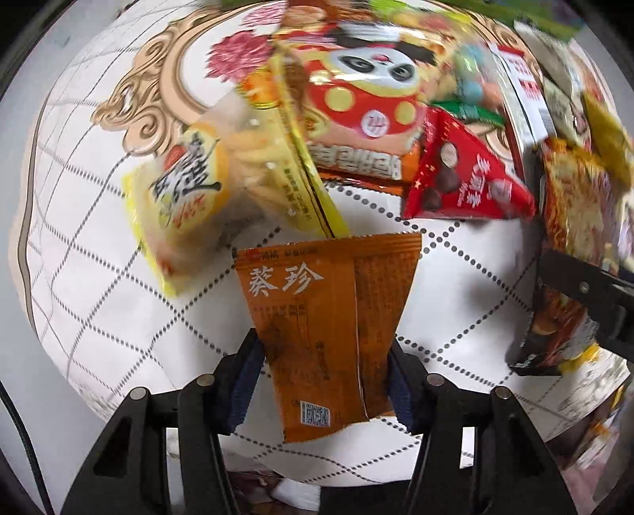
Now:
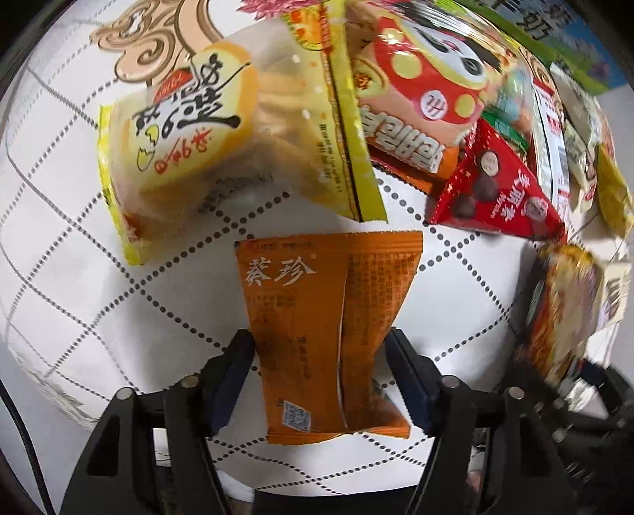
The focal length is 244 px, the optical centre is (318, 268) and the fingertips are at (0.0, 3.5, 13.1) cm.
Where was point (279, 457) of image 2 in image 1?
[314, 451]
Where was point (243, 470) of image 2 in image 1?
[287, 467]
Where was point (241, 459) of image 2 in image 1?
[281, 456]
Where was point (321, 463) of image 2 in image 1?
[354, 452]
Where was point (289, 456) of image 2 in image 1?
[324, 449]
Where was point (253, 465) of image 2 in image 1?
[294, 461]
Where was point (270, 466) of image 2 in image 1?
[311, 461]
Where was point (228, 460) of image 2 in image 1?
[269, 457]
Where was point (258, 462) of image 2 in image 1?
[297, 457]
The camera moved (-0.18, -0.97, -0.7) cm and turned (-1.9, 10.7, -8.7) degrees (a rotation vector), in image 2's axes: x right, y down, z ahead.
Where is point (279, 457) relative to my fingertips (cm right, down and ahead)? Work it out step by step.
Match in image 1: (314, 451)
Lens distortion: too large to triangulate
Depth by eye ≈ 13.7 cm
Right of the camera ≈ -2.8 cm
Down from the camera ≈ 13.8 cm
From the fingertips = (right, down, depth) - fingertips = (-2.8, 13.8, 13.7) - (0.0, 3.5, 13.1) = (-2.8, 10.3, 0.6) cm
Between the fingers? no
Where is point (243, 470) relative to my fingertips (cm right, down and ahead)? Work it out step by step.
Match in image 1: (287, 467)
Lens distortion: too large to triangulate
Depth by eye ≈ 13.9 cm
Right of the camera ≈ -6.0 cm
Down from the camera ≈ 16.4 cm
From the fingertips = (right, down, depth) - fingertips = (-6.0, 16.4, 13.9) - (0.0, 3.5, 13.1) = (-6.0, 12.9, 0.8) cm
Between the fingers? no
